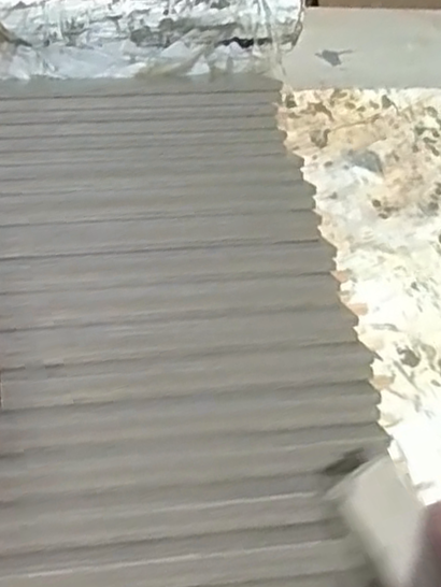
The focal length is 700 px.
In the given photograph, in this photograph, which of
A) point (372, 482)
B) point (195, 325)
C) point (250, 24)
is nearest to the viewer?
point (372, 482)

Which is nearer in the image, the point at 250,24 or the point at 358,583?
the point at 358,583

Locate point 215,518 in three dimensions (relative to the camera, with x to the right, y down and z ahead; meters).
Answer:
(-0.004, 0.105, 0.371)

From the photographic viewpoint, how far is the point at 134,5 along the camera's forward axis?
1.488 ft

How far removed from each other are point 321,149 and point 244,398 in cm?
22.7

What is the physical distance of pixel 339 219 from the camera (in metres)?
0.516

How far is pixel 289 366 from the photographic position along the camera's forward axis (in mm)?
410

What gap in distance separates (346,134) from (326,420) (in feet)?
0.801

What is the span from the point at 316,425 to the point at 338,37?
0.357m

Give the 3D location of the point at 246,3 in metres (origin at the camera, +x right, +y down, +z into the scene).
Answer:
(0.021, -0.202, 0.475)

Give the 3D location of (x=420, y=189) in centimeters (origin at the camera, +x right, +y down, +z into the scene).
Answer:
(14.6, -7.9, 54.3)

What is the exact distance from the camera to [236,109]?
0.477m

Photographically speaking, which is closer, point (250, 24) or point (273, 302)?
point (273, 302)

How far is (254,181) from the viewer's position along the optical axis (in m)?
0.459

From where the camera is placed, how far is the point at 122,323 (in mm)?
399

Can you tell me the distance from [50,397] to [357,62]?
1.275 ft

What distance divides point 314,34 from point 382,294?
0.791ft

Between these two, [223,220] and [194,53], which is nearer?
[223,220]

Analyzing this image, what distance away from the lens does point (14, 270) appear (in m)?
0.401

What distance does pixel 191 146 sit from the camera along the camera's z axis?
0.460 metres

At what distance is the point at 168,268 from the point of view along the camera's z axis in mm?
420

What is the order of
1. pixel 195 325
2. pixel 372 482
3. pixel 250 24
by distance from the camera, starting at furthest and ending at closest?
pixel 250 24 → pixel 195 325 → pixel 372 482

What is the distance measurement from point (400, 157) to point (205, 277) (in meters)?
0.217
